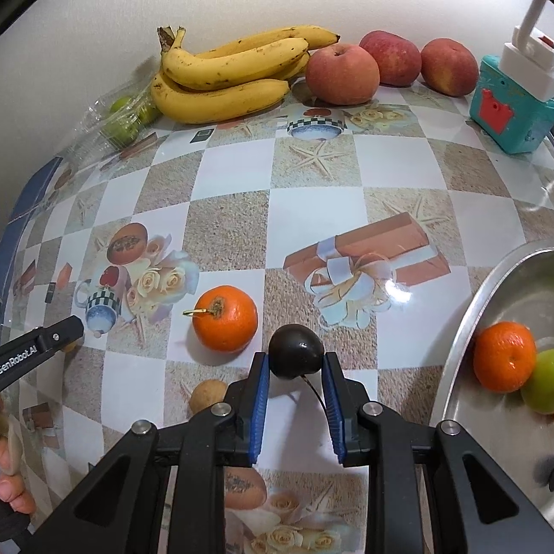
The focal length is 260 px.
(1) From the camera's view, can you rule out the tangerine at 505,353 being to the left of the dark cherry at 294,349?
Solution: Yes
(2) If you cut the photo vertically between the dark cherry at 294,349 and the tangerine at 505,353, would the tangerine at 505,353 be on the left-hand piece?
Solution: No
